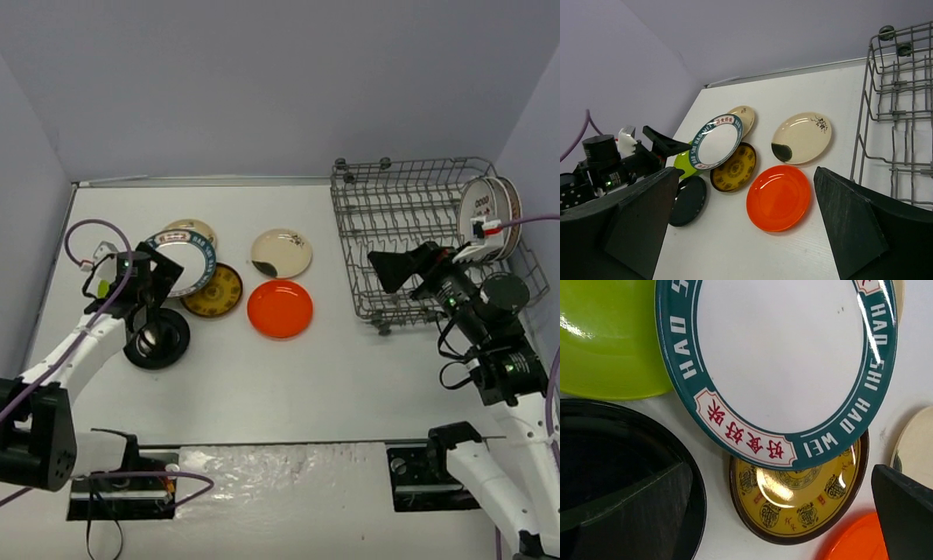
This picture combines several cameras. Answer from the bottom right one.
the lime-green plate at pixel (600, 320) distance from fingertips: 13.6 centimetres
distance from fingertips to the glossy green-rimmed plate at pixel (780, 344): 11.3 centimetres
